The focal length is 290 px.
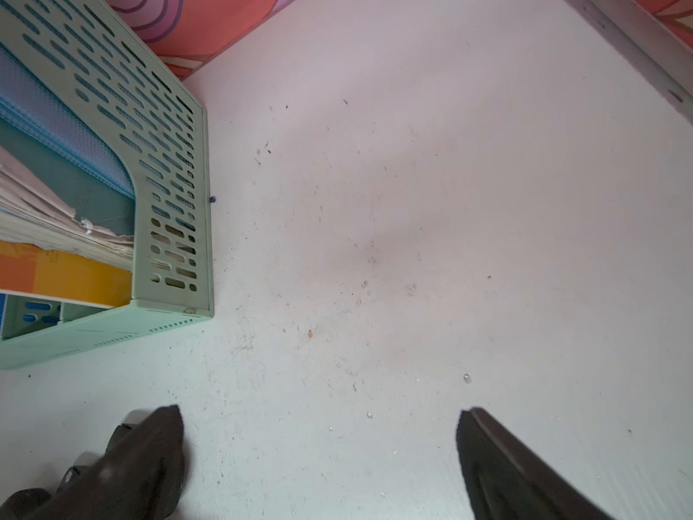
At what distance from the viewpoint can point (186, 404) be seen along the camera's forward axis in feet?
0.904

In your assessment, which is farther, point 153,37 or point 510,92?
point 153,37

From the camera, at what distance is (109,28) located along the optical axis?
247 mm

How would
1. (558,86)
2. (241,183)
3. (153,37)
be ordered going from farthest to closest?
(153,37), (241,183), (558,86)

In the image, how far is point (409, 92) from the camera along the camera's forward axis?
0.964 feet

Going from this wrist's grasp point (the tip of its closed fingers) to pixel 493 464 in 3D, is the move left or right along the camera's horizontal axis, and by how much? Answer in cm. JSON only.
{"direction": "right", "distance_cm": 4.6}

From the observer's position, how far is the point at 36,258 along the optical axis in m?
0.172

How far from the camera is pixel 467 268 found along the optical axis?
0.239m

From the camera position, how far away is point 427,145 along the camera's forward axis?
0.275 metres

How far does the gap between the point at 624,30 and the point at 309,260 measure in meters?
0.324

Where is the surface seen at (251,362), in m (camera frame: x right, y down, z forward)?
(-0.090, 0.090, 0.268)

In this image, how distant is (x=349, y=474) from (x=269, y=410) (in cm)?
8.2

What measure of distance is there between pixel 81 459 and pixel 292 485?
25.0 cm

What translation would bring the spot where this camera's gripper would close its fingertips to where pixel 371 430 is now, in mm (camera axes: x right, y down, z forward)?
(25, 73, 134)

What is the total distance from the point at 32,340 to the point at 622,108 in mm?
523

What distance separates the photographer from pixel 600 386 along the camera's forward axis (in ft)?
0.660

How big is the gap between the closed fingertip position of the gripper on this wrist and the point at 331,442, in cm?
16.3

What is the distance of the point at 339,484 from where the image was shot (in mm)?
225

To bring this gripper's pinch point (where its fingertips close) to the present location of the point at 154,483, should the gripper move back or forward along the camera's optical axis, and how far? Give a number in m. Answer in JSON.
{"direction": "back", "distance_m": 0.017}

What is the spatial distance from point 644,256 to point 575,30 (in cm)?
18.8

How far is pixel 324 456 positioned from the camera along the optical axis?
0.233 m

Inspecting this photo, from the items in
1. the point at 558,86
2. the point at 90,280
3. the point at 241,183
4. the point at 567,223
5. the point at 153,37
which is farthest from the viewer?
the point at 153,37

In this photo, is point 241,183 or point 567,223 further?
point 241,183

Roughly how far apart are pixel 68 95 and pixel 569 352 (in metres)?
0.393

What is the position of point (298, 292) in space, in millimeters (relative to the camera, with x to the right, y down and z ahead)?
(-47, 29, 273)

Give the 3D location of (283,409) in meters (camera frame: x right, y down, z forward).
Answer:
(-0.056, 0.121, 0.250)
